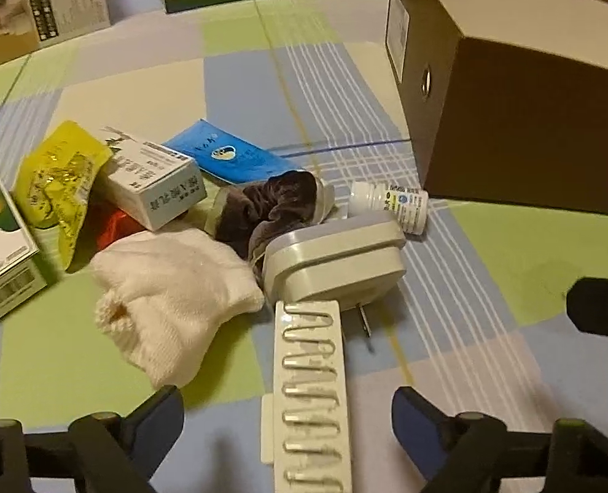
Prompt: How far is the white plug adapter seen at column 336, row 267 from me, looking through this camera? Round it.
Response: I'd say 0.20 m.

Prompt: Can you tell how far the white blister tray seen at column 311, row 408 is from the camera? Round it.
Response: Estimated at 0.17 m.

Prompt: How far away from the viewer does the checked tablecloth seen at column 456, row 335 sit? Round it.
Response: Its depth is about 0.24 m.

Prompt: What's the length of the vector from the white plug adapter seen at column 336, row 267 to the white sock seen at column 173, row 298? Round it.
Response: It's about 0.07 m.

Prompt: How far from the camera would you say the point at column 124, row 86 is? Round it.
Response: It's 0.40 m away.

Prompt: Is the white sock seen at column 173, row 298 further away from the camera than the point at column 467, row 295? True or false?
Response: false

Prompt: How far does the white blister tray seen at column 311, row 408 sit from the checked tablecloth seen at column 456, row 335? Round it.
Response: Estimated: 0.11 m.

